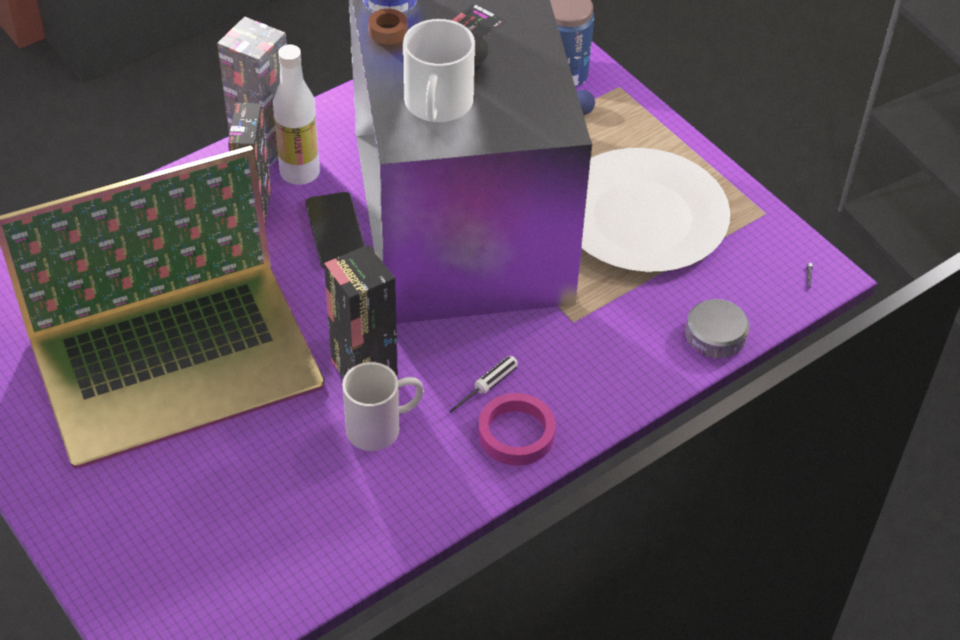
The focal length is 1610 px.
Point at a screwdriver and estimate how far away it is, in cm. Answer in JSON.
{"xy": [491, 378], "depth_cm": 215.3}
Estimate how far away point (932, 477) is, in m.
3.236
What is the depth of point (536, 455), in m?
2.081
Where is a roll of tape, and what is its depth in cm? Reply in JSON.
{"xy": [520, 405], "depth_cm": 213.3}
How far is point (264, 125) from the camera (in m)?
2.369
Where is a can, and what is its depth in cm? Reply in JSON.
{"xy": [717, 328], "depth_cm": 219.9}
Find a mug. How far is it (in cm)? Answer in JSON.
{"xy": [438, 82], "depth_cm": 199.8}
